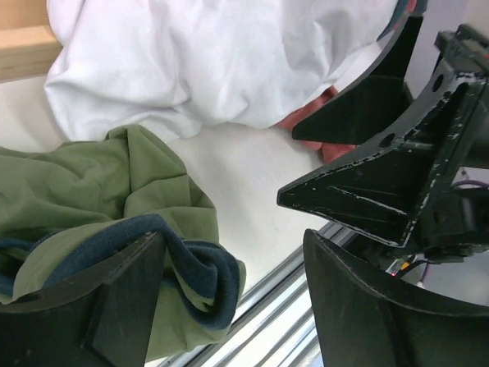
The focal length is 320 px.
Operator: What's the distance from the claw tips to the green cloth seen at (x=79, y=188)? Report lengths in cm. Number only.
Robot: 13.6
